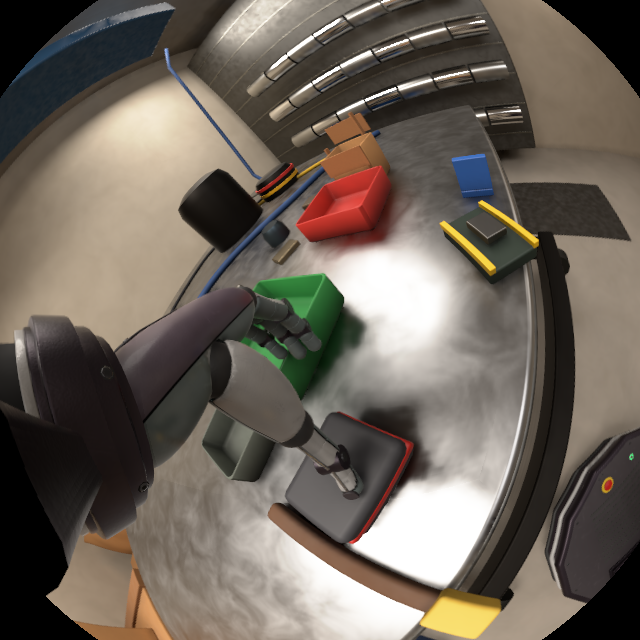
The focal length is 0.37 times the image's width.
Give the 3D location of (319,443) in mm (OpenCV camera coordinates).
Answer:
(0, 66, 114)

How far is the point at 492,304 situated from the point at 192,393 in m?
0.237

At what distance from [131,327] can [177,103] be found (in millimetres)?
2185

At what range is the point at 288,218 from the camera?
61.6cm

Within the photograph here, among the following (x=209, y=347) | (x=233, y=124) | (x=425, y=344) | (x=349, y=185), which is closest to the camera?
(x=209, y=347)

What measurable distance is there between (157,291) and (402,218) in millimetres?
1879

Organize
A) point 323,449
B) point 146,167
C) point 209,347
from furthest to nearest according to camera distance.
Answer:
point 146,167, point 323,449, point 209,347

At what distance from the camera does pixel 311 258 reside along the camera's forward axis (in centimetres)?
41.1

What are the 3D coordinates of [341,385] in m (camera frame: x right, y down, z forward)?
(0.022, 0.068, 0.235)

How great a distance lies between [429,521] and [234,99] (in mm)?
3012

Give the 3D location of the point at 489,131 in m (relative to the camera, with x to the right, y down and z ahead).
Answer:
(1.336, -1.486, 1.069)

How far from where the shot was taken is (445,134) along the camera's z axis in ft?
1.364

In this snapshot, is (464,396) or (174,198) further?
(174,198)

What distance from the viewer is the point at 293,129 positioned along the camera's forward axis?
1.808 metres

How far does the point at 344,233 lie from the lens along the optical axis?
381 mm

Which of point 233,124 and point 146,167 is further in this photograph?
point 233,124

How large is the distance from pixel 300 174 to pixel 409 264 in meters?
0.811

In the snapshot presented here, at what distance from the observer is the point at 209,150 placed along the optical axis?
1.677m

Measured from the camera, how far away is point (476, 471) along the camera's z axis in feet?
0.394

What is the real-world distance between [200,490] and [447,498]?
0.333 m

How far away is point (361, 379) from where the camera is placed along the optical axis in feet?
0.741

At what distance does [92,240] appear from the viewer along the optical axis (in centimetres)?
108.7

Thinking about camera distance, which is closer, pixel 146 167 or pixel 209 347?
pixel 209 347
